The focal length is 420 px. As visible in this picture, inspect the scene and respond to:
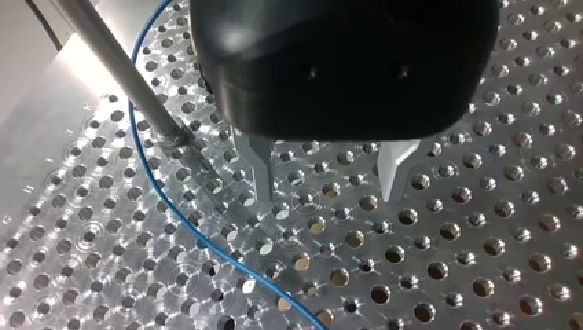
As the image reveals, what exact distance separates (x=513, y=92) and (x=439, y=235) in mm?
93

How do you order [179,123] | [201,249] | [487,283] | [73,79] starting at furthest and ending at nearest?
[73,79]
[179,123]
[201,249]
[487,283]

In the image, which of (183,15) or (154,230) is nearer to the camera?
(154,230)

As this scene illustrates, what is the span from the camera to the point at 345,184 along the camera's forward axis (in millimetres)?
216

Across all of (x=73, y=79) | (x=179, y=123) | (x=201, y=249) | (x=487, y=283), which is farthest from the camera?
(x=73, y=79)

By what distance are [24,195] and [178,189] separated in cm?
9.2

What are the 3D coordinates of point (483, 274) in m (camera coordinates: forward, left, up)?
(0.189, -0.084, -0.043)

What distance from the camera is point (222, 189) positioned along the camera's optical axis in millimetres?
225

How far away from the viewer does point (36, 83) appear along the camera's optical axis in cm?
27.7

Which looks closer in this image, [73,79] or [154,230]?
[154,230]

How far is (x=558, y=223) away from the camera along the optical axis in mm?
194

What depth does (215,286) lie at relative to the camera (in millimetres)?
203

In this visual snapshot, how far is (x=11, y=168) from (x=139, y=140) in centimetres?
8.3

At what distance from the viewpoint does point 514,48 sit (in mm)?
238

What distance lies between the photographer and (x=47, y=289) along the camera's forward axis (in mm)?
214

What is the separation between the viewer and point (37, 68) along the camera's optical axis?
32.3 cm

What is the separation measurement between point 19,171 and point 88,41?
0.124 metres

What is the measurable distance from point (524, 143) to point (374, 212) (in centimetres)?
8.4

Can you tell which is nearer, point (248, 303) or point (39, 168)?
point (248, 303)

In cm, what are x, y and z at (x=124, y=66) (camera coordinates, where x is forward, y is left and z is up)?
(18.4, 7.5, 4.9)

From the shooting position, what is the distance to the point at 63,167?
0.803ft

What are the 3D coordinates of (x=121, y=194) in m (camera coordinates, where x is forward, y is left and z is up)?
(0.232, 0.097, -0.009)

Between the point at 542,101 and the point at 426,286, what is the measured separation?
119 millimetres
